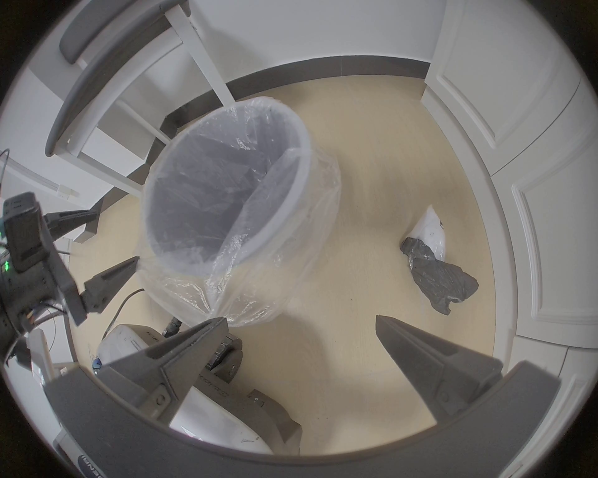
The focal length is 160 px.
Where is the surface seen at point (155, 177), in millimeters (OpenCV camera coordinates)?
(-205, -89, 172)

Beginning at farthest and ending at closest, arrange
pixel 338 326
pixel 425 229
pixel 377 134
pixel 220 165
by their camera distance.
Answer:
pixel 377 134 > pixel 338 326 > pixel 425 229 > pixel 220 165

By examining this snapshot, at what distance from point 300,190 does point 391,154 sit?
0.406m

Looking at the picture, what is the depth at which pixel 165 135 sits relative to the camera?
48.3 centimetres

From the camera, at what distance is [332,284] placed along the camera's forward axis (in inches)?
13.37

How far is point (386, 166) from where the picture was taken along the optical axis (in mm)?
373

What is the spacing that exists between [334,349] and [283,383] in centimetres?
15.9

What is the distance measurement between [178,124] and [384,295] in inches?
41.53

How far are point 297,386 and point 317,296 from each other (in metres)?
0.234

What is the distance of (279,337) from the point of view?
1.092ft

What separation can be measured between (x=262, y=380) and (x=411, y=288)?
0.420 metres

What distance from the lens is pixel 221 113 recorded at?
0.176 metres

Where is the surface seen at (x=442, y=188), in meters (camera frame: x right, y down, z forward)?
(0.387, -0.139, 0.336)

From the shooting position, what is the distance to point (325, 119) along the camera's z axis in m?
0.436

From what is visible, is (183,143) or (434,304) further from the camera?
(434,304)

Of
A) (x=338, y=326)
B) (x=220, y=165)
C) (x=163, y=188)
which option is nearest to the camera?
(x=163, y=188)

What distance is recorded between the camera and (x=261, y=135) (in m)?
0.186

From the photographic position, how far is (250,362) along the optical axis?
0.329 meters

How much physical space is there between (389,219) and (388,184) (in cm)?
9.5

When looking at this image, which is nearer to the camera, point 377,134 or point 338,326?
point 338,326

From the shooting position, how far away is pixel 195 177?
0.209 metres

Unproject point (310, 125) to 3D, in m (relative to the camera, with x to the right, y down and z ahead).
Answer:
(0.035, -0.354, 0.438)
